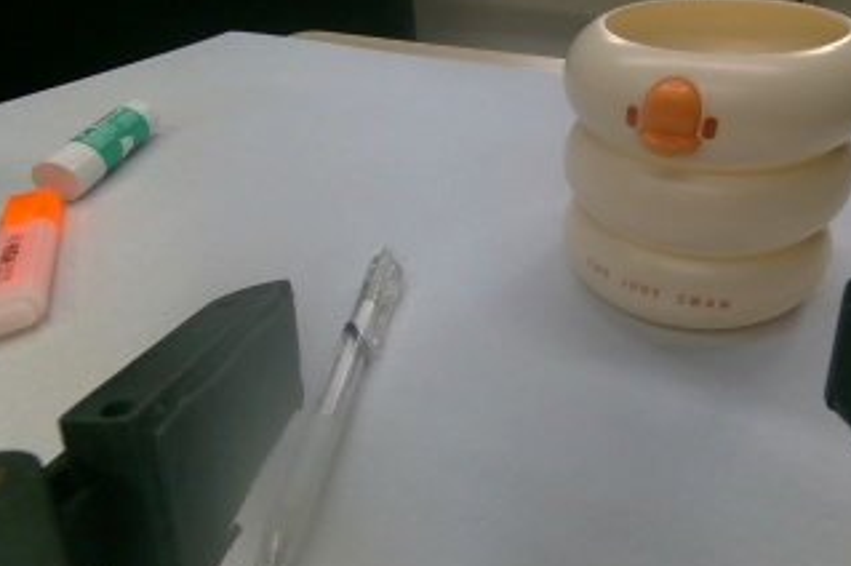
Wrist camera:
From this photo, how wide is the glue stick at (78, 164)?
(A) 1.0 inches (B) 1.7 inches
(A) 1.0 inches
For the glue stick at (78, 164) and the orange-capped highlighter at (6, 308), which is farther from the camera?
(A) the glue stick (B) the orange-capped highlighter
(A) the glue stick
